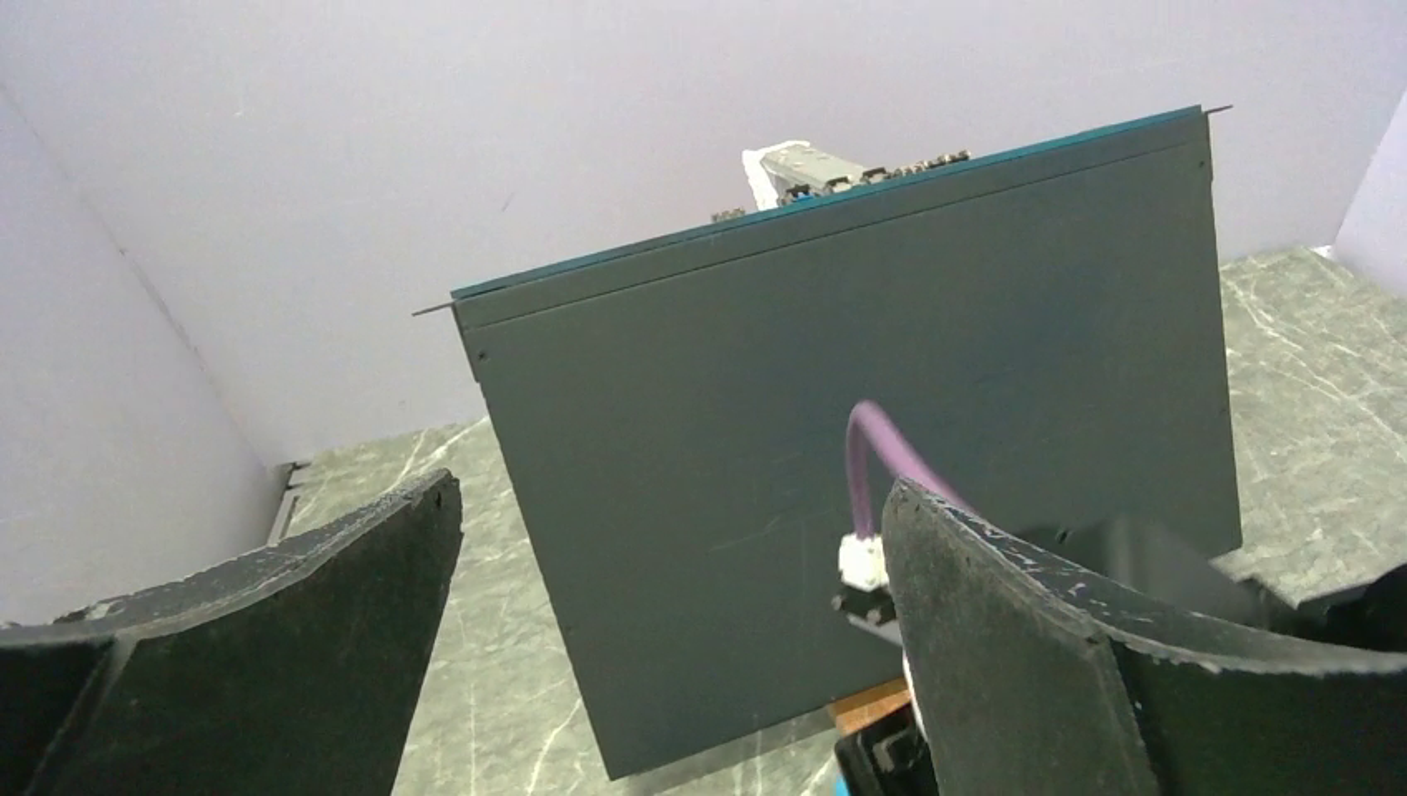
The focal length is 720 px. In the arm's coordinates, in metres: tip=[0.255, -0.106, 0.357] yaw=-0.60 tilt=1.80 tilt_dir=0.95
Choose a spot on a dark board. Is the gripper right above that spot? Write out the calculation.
Dark board: pixel (989, 294)
Spot straight below the gripper: below the image
Offset right in the image ≈ 0.156 m
Offset up in the image ≈ 0.253 m
Image right, in the arm's axes = (cos(yaw), sin(yaw)) = (cos(-0.60), sin(-0.60)) = (0.825, -0.565)
Image up, in the arm's axes = (-sin(yaw), cos(yaw)) = (0.565, 0.825)
Move = offset right × image right + offset up × image up = 0.156 × (0.825, -0.565) + 0.253 × (0.565, 0.825) = (0.272, 0.121) m
Target = tip + move = (0.255, -0.106) + (0.272, 0.121) = (0.527, 0.015) m
Distance to move = √(0.272² + 0.121²) = 0.298 m
Lined up (within 0.02 m)? 0.298 ≥ 0.02, so no
